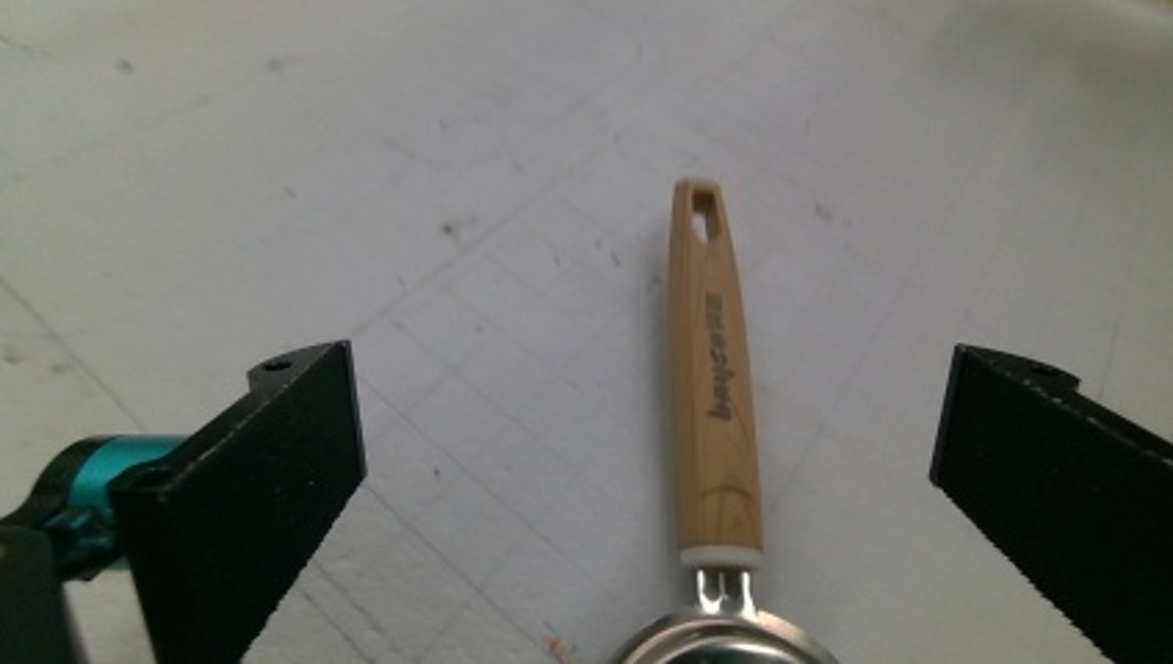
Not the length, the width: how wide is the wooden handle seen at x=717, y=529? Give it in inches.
~0.8 in.
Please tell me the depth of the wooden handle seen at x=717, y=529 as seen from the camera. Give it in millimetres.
~144 mm.
